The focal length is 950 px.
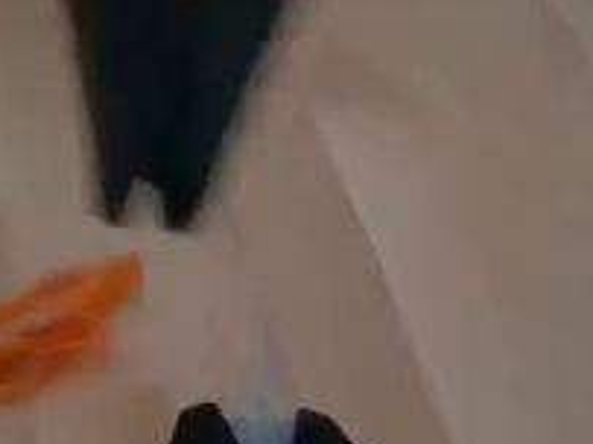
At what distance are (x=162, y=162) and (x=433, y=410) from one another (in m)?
0.23

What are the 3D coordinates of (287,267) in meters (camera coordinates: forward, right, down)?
(0.346, -0.004, 0.017)

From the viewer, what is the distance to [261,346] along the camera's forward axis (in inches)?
12.66

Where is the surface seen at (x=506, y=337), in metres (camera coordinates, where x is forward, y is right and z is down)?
(0.334, 0.071, 0.040)

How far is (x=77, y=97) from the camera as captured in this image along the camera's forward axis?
395mm

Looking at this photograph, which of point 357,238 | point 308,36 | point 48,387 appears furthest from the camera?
point 308,36

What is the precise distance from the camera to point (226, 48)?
0.10 m

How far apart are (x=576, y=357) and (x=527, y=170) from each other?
8.8cm

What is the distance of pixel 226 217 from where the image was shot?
35.8 centimetres

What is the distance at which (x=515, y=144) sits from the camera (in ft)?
1.31

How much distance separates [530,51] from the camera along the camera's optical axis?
43.7 cm

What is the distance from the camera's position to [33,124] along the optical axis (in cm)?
38.4

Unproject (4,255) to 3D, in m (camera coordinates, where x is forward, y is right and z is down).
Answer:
(0.337, -0.107, 0.012)

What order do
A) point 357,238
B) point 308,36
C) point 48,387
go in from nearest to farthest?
point 48,387, point 357,238, point 308,36

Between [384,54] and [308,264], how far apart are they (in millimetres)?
125

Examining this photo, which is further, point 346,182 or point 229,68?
point 346,182

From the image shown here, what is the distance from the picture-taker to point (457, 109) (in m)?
0.41

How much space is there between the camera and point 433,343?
32.9 cm

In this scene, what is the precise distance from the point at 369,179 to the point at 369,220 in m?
0.02

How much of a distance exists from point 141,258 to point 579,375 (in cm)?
15.6

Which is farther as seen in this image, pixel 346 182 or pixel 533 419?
pixel 346 182

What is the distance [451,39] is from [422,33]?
13 mm
